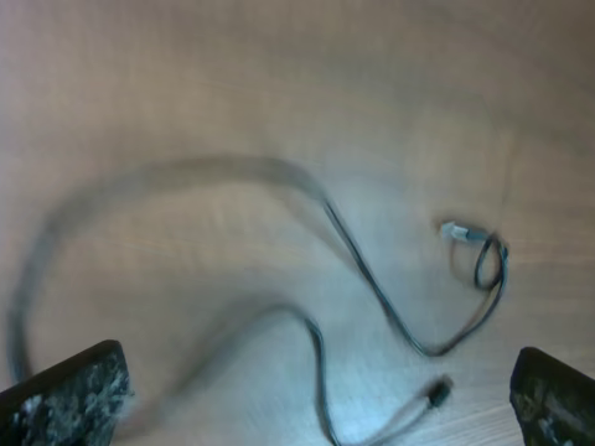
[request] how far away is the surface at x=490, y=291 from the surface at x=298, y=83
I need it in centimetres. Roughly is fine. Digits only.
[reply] 21
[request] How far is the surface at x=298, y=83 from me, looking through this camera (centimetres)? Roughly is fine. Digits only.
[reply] 20
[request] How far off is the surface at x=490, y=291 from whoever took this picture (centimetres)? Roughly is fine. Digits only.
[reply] 29
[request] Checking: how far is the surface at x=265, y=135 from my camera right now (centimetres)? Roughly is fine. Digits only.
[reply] 20
